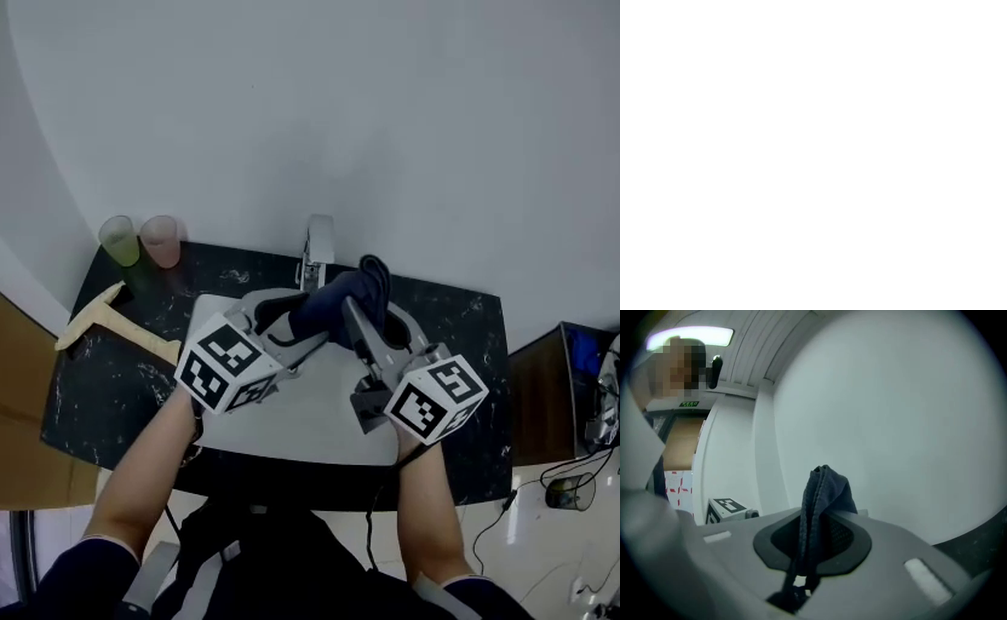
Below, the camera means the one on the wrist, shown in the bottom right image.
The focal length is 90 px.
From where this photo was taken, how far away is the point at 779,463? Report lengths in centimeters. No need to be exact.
73 cm
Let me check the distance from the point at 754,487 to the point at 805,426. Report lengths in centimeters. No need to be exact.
57 cm
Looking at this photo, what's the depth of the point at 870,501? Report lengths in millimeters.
250 mm
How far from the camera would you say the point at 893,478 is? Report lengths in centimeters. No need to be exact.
20 cm
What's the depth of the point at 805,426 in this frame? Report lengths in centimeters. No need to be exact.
49 cm
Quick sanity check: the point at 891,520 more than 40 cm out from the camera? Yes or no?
No
